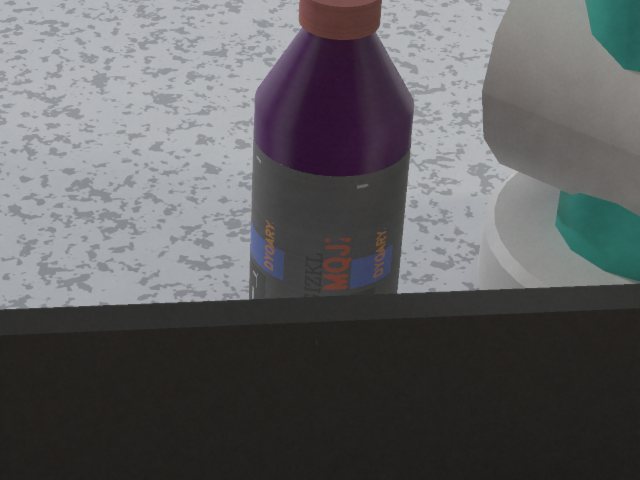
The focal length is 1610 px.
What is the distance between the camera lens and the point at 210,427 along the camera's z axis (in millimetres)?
400

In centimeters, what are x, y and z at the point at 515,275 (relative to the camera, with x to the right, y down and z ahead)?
(7.9, 1.4, 64.8)

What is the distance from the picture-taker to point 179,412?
396 millimetres

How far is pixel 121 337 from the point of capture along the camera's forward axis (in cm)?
38.1

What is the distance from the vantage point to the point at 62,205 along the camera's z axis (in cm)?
73.3

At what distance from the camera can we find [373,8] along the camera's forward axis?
1.896ft

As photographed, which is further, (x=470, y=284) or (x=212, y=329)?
(x=470, y=284)

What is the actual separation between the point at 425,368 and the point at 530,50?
0.25 metres

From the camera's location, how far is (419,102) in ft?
2.72

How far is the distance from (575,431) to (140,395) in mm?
113

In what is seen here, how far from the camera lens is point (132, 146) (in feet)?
2.55

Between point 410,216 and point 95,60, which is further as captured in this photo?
point 95,60

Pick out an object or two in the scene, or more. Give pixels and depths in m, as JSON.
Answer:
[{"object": "bottle", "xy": [330, 160], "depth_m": 0.589}]

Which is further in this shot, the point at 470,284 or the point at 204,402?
the point at 470,284

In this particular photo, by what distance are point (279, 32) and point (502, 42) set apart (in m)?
0.28

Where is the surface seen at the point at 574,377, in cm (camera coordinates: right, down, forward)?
(6.4, 3.5, 40.7)

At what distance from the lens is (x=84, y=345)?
1.250 ft
